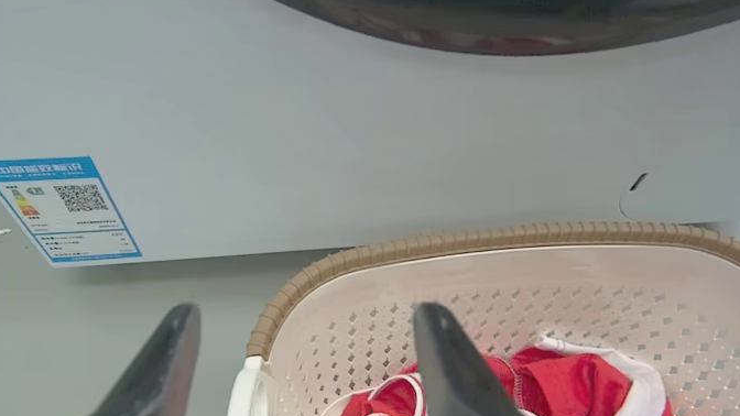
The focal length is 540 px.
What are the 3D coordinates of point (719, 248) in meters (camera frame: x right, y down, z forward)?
(0.181, 0.022, 0.300)

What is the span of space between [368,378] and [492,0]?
220mm

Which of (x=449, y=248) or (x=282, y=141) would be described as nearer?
(x=449, y=248)

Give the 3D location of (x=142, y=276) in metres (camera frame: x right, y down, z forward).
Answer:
(-0.185, 0.055, 0.421)

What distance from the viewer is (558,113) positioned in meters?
0.361

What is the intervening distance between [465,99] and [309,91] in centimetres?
9.2

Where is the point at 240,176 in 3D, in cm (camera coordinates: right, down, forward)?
(-8.6, -2.1, 36.2)

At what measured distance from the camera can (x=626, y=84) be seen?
35.0 cm

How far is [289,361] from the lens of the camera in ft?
0.857

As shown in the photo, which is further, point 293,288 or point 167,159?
point 167,159

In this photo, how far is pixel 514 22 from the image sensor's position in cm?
26.9

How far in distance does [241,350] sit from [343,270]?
6.44 inches

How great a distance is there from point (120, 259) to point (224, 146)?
146 millimetres

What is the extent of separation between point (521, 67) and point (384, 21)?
3.84 inches

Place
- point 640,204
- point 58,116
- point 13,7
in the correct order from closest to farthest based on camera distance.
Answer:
point 13,7 < point 58,116 < point 640,204

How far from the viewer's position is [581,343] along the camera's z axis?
363mm

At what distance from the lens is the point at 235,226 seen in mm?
398

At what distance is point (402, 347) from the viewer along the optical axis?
340 millimetres

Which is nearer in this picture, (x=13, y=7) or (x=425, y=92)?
(x=13, y=7)

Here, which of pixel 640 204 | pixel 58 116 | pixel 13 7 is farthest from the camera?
pixel 640 204

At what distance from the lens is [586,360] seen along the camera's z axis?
1.145ft

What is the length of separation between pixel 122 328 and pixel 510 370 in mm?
286

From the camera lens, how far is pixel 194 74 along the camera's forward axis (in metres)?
0.297
